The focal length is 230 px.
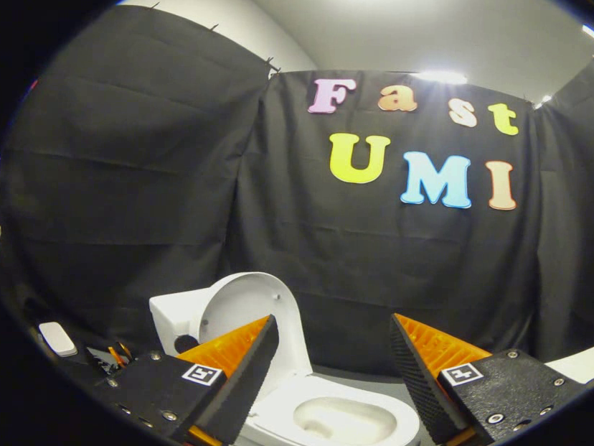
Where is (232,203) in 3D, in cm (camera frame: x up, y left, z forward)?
(13.0, 39.9, 136.9)

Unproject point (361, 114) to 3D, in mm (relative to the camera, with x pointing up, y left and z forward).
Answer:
(742, -356, 1196)

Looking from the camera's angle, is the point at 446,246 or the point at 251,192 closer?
the point at 446,246

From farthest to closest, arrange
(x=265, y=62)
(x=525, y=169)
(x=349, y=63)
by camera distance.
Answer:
1. (x=349, y=63)
2. (x=265, y=62)
3. (x=525, y=169)

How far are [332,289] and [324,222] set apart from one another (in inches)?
16.03

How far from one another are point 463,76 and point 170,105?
11.103 feet

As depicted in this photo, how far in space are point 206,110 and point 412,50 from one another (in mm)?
2700

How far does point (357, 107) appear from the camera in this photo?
1.211m

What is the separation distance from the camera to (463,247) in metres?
0.920

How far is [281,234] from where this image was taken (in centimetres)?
127.2

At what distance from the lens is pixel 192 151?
1084 millimetres

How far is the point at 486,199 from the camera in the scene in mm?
885

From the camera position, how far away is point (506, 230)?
2.708ft

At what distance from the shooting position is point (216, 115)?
3.784 ft

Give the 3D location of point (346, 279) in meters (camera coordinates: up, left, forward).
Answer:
(-0.333, -0.245, 1.127)

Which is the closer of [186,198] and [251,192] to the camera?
[186,198]

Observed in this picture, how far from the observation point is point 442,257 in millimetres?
958

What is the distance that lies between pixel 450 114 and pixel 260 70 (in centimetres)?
138.9

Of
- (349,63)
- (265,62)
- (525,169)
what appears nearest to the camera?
(525,169)

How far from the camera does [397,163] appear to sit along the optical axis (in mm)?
1088

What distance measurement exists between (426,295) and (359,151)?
0.946m

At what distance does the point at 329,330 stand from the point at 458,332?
0.721 meters

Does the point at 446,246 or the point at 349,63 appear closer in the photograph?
the point at 446,246
